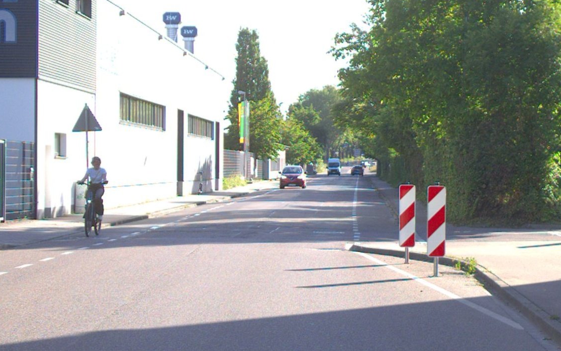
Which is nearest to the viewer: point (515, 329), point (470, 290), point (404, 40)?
point (515, 329)

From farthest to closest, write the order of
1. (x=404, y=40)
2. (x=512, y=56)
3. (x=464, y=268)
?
(x=404, y=40)
(x=512, y=56)
(x=464, y=268)

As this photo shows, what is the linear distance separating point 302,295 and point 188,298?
5.23 feet

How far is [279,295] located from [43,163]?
27120 mm

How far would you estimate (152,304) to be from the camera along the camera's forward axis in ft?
61.6

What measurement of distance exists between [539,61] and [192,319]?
98.8ft

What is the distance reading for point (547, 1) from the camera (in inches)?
1879

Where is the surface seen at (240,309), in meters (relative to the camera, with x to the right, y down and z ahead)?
(-0.42, 1.44, 18.41)

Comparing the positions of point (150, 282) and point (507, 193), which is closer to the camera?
point (150, 282)

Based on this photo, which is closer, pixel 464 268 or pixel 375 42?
pixel 464 268

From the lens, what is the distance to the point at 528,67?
46086 mm

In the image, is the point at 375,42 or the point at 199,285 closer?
the point at 199,285

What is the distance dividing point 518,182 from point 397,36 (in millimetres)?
6349

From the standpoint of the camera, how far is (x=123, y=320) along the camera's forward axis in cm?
1688

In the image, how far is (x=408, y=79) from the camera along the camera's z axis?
167 feet

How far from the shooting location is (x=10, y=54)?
153 ft

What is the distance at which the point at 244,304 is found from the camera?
1908cm

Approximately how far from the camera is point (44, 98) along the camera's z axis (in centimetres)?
4682

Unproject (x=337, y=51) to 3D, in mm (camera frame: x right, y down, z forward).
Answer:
(1684, -3599, 49899)

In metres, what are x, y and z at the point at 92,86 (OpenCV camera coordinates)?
(-5.89, -2.75, 53.34)

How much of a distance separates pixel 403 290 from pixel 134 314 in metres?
5.21

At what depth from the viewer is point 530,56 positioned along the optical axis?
151ft

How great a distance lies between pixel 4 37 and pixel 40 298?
2803cm
